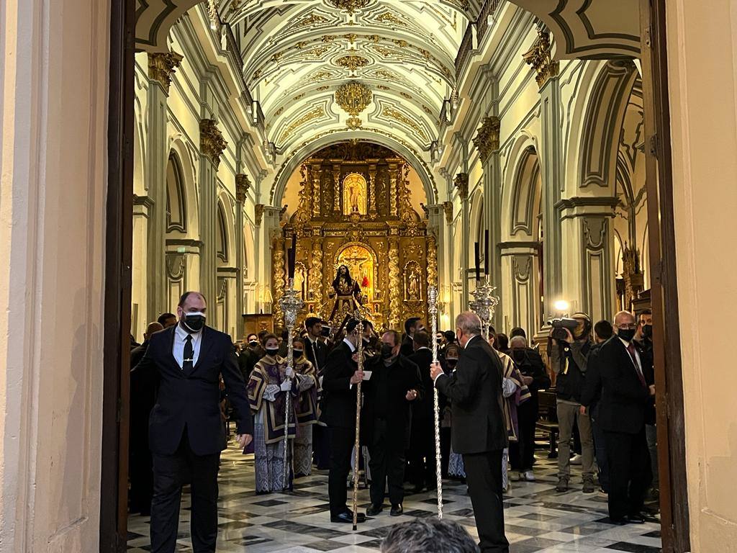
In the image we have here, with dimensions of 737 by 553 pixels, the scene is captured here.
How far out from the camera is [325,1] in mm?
22125

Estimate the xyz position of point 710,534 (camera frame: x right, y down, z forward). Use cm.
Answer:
(156, 118, 394)

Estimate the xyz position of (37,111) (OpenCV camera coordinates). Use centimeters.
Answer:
(-137, -68, 357)

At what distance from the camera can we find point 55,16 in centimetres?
371

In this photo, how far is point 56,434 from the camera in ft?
12.2

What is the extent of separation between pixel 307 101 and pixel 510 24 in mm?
14853

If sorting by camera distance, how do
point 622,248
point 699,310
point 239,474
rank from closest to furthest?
point 699,310, point 239,474, point 622,248

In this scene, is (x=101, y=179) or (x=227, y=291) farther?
(x=227, y=291)

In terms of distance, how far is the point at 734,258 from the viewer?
12.1 ft

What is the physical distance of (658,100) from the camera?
4.52m

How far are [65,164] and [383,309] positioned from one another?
3176cm

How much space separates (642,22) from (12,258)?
11.5 feet

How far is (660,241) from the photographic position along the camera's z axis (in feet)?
14.7

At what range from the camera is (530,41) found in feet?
49.8

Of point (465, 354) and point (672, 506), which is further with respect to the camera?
point (465, 354)

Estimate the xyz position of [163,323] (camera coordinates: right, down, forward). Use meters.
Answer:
(-1.92, 0.44, 8.09)

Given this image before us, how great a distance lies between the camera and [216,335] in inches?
210

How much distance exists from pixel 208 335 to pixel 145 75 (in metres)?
9.38

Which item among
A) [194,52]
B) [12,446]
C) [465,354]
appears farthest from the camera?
[194,52]

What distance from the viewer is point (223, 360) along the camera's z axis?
5.32 metres

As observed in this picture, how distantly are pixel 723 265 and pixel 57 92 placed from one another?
2.99m

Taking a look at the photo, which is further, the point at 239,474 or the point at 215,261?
the point at 215,261

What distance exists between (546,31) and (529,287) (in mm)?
6058
